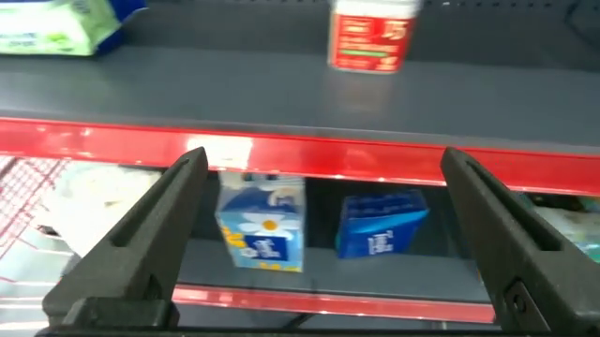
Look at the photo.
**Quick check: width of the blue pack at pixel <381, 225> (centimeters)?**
16.0 centimeters, roughly.

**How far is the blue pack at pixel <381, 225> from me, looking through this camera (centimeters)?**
It's 56.7 centimeters away.

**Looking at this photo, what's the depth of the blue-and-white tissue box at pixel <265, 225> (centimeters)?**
The depth is 51.3 centimeters.

